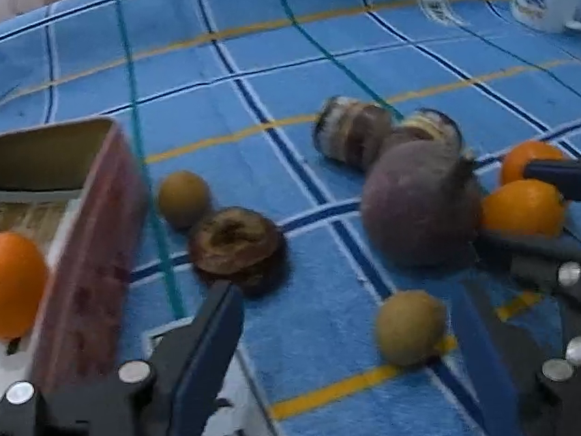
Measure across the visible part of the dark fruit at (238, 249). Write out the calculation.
Actual size ≈ 4.0 cm
Opposite edges: (189, 235), (285, 263)
Size in the image = √((285 - 189)² + (263 - 235)²) = 100 px
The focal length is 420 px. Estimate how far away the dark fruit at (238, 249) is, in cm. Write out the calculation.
Depth = focal length · actual size / size in the image = 420 · 4.0 / 100 = 16.8 cm
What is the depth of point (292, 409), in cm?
12.3
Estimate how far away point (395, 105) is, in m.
0.266
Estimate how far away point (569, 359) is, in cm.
9.0
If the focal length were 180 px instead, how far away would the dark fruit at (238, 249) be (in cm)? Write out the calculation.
Depth = focal length · actual size / size in the image = 180 · 4.0 / 100 = 7.2 cm
